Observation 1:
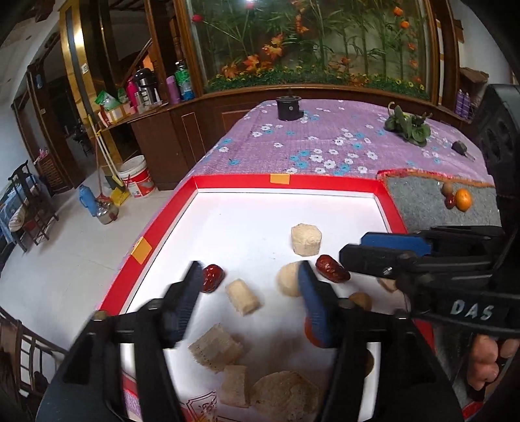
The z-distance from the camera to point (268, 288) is sixteen centimetres.
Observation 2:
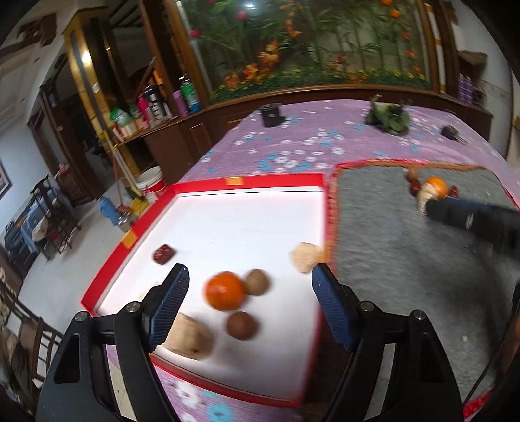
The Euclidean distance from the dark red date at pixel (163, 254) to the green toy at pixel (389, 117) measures fifty-two centimetres.
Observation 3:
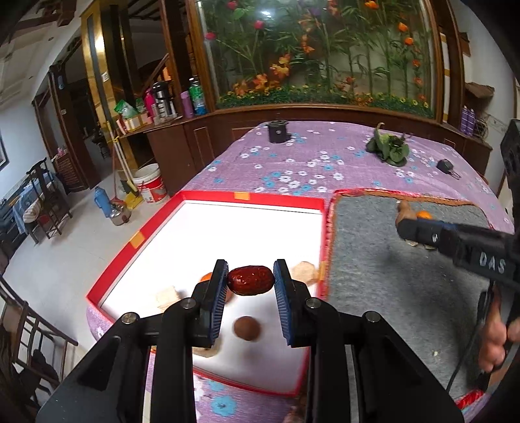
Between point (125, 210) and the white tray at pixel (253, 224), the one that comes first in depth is the white tray at pixel (253, 224).
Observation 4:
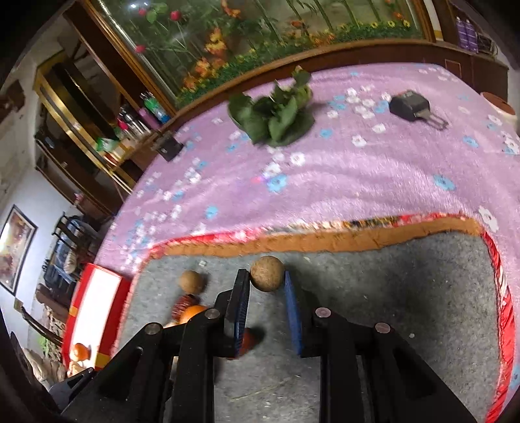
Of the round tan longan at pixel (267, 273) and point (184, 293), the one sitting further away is point (184, 293).
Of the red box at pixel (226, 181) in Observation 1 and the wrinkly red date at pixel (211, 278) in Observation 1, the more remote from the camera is the red box.
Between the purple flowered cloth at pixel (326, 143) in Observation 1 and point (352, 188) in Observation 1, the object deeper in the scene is the purple flowered cloth at pixel (326, 143) in Observation 1.
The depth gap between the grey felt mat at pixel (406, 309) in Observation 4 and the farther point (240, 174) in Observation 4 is seventeen centimetres.
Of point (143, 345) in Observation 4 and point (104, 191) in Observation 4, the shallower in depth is point (143, 345) in Observation 4.
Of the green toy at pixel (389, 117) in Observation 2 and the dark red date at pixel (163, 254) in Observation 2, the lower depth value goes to the dark red date.
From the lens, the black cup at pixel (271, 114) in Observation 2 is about fifty-two centimetres away.
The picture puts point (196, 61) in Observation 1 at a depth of one hundred nine centimetres.
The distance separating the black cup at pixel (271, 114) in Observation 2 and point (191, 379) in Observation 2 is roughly fifty-eight centimetres.
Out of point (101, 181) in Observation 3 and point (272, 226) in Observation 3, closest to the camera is point (272, 226) in Observation 3.
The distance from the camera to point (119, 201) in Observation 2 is two hundred thirty-seven centimetres.
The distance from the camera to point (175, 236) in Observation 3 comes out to thirty centimetres.
